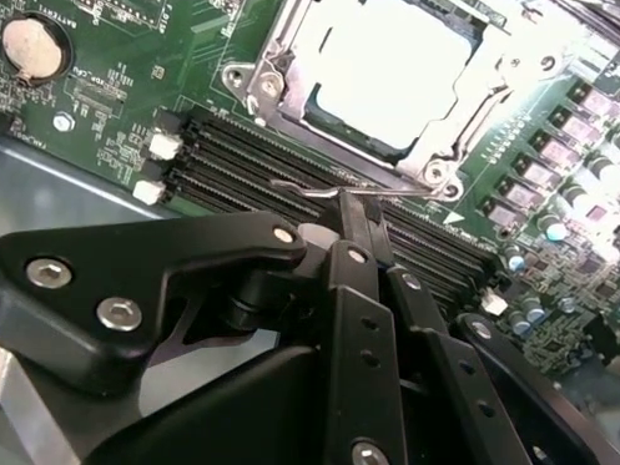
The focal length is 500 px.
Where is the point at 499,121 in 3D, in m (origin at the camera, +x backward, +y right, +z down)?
(-0.184, 0.070, -0.041)

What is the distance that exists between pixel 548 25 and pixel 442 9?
3.7 cm

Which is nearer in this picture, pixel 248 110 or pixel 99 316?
pixel 99 316

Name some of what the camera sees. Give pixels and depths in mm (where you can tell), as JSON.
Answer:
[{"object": "coin battery", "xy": [31, 46], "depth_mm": 171}, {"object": "thin wire locking lever", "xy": [331, 192]}, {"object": "silvery cpu cover", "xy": [287, 34], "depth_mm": 166}]

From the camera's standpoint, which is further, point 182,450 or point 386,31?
point 386,31

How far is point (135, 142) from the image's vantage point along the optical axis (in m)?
0.194

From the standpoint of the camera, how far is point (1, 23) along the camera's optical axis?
174 mm

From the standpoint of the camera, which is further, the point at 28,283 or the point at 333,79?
the point at 333,79

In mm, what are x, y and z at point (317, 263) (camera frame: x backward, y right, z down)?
(-120, 2, 8)

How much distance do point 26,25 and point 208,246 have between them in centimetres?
12.6

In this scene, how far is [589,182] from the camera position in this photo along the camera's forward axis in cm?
19.4

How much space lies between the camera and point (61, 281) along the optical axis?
0.073 metres

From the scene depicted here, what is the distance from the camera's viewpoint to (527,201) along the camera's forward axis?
193 mm

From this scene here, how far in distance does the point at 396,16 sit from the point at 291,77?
39 millimetres

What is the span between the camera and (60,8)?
17.1 cm

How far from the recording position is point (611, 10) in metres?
0.162

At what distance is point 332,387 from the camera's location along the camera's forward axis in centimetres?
7.3

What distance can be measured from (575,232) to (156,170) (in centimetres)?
17.1
